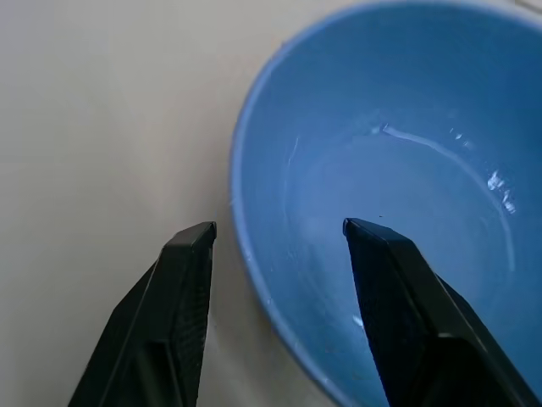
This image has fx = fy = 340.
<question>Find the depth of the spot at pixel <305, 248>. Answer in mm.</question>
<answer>127</answer>
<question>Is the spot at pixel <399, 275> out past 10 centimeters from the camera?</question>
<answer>no</answer>
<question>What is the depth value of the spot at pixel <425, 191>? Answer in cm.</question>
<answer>14.6</answer>
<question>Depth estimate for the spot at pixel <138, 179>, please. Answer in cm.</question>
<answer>14.9</answer>
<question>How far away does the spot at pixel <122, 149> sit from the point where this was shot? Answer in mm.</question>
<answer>154</answer>
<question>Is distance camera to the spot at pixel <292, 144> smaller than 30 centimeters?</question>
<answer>yes</answer>
